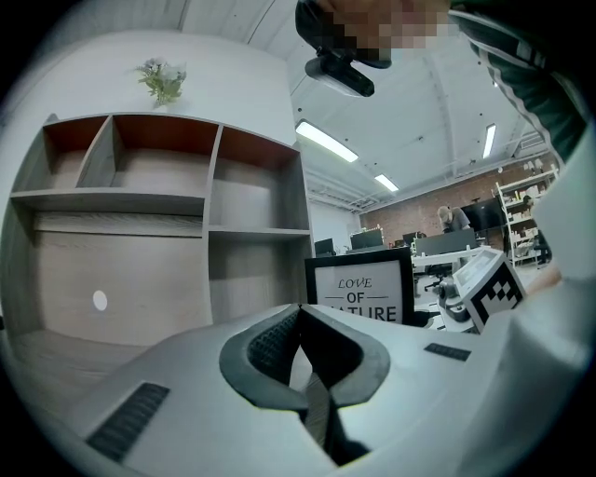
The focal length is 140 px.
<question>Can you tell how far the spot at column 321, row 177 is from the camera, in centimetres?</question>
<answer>482.3 cm</answer>
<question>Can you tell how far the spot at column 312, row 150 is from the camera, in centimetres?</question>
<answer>356.7 cm</answer>
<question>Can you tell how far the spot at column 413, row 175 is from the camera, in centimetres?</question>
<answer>455.0 cm</answer>
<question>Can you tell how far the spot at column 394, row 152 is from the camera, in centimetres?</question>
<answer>354.4 cm</answer>
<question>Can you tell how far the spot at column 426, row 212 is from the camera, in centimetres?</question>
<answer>508.8 cm</answer>
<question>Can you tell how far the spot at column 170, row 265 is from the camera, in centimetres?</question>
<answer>46.5 cm</answer>
